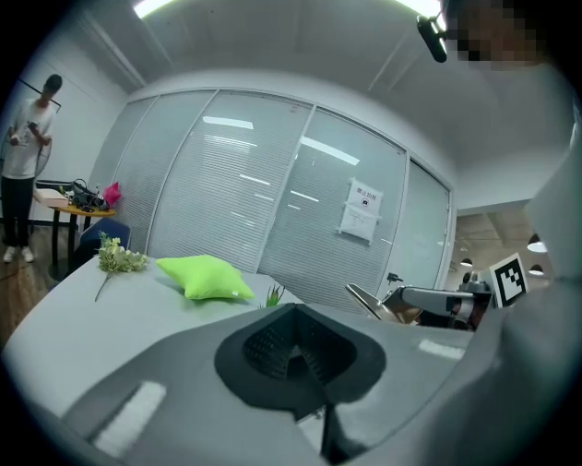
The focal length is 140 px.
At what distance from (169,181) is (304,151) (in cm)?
121.3

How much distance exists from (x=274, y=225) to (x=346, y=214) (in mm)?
566

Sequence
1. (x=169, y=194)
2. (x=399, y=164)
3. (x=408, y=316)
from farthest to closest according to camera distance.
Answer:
1. (x=399, y=164)
2. (x=169, y=194)
3. (x=408, y=316)

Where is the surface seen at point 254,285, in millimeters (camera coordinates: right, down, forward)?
(-205, 291, 730)

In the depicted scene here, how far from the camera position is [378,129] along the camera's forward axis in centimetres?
107.1

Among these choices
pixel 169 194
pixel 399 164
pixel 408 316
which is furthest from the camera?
pixel 399 164

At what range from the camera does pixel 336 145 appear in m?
1.063

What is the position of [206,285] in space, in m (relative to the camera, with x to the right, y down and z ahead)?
(-0.269, 0.166, 0.388)

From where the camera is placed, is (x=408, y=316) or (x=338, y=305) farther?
(x=338, y=305)

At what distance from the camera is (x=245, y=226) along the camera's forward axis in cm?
100.6

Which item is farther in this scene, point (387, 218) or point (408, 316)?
point (387, 218)

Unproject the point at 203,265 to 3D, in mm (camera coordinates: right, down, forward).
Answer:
(-312, 115, 444)

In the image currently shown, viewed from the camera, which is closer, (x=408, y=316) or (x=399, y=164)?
(x=408, y=316)

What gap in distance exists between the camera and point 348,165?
1.064 m

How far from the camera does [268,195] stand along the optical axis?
1021 mm

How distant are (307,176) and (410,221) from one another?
1102 mm

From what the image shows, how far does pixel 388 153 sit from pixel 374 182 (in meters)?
0.414

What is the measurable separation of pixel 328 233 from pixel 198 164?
1219mm

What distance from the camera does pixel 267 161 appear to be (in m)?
1.026

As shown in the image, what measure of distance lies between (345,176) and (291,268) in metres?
0.860

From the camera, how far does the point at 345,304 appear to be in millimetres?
1040

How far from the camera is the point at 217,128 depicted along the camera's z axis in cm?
100.7

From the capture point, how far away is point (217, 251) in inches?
38.94
